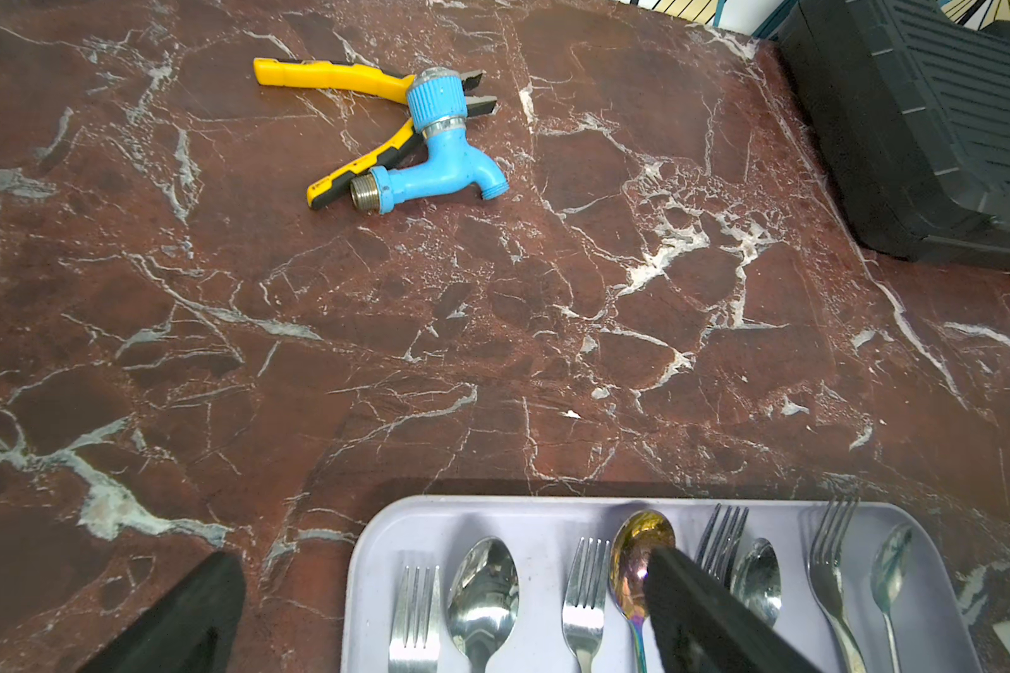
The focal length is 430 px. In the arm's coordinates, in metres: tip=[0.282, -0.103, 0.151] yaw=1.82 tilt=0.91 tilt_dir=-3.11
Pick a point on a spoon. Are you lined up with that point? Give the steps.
Spoon: pixel (484, 594)
Going straight down, the gripper lands at: (372, 543)
Error right in the picture ≈ 0.053 m
Error up in the picture ≈ -0.021 m
Picture right, in the arm's axes = (cos(yaw), sin(yaw)) = (cos(1.82), sin(1.82)) = (-0.247, 0.969)
Picture up, in the arm's axes = (-sin(yaw), cos(yaw)) = (-0.969, -0.247)
Move = error right · picture right + error up · picture up = 0.053 · (-0.247, 0.969) + (-0.021) · (-0.969, -0.247) = (0.007, 0.057) m
Goal = tip + move = (0.282, -0.103) + (0.007, 0.057) = (0.289, -0.046) m
Length of the move = √(0.007² + 0.057²) = 0.057 m
Lined up (within 0.02 m)? 0.057 ≥ 0.02, so no
